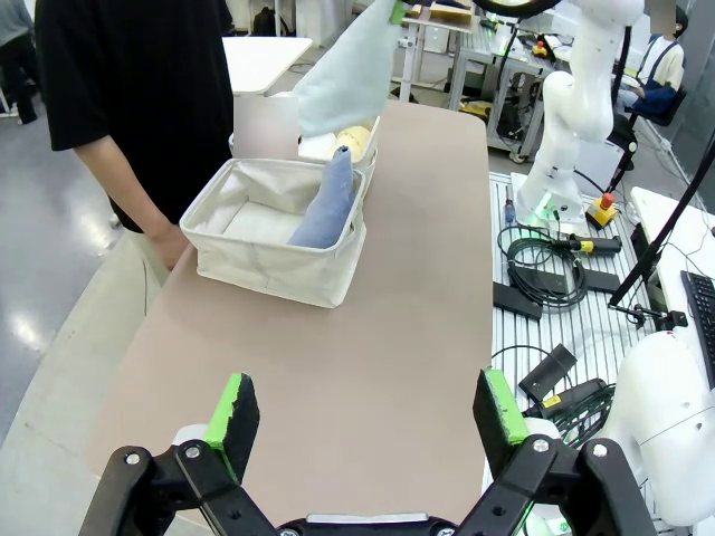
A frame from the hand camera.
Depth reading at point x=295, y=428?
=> 21.7 inches
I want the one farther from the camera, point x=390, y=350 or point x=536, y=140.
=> Point x=536, y=140
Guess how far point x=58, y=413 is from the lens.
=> 51.8 inches
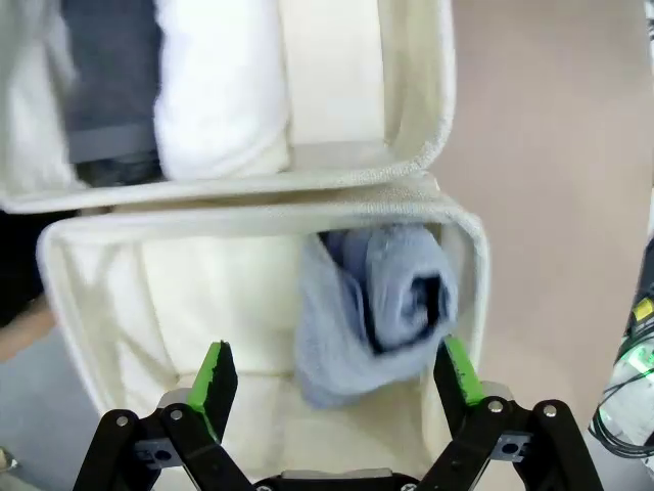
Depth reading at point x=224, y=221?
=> 7.3 inches
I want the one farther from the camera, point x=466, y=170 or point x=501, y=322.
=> Point x=501, y=322
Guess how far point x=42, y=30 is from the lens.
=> 7.3 inches
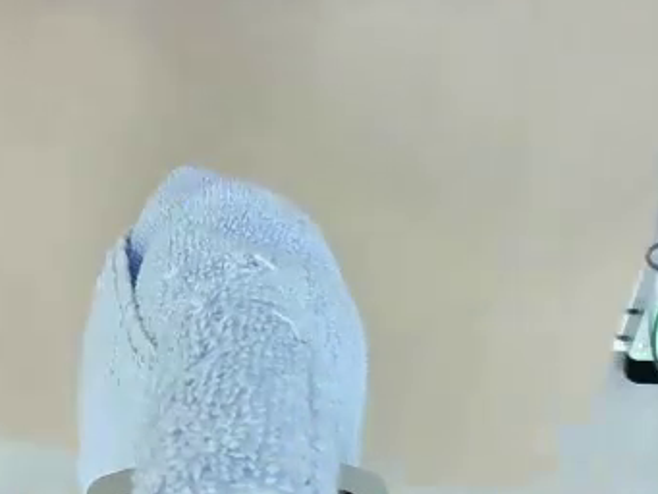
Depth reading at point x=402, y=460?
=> 20.6 inches
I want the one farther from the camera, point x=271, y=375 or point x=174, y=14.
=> Point x=174, y=14
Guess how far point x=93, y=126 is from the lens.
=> 15.7 inches
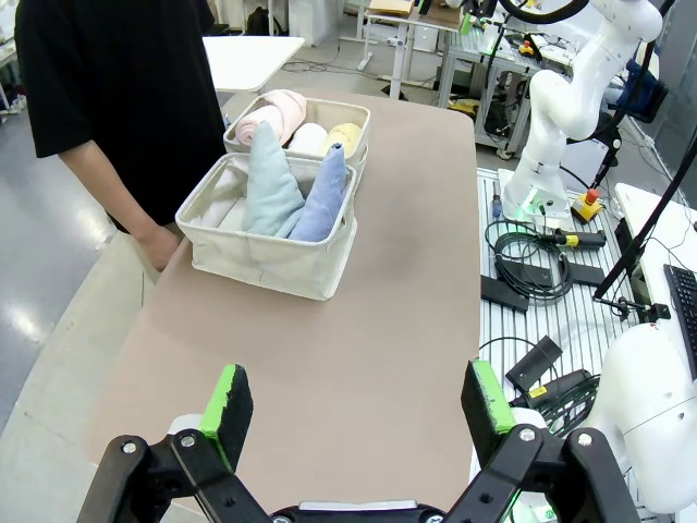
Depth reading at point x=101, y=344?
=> 60.0 inches
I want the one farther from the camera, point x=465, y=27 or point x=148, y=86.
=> Point x=465, y=27
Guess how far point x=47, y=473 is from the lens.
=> 43.7 inches
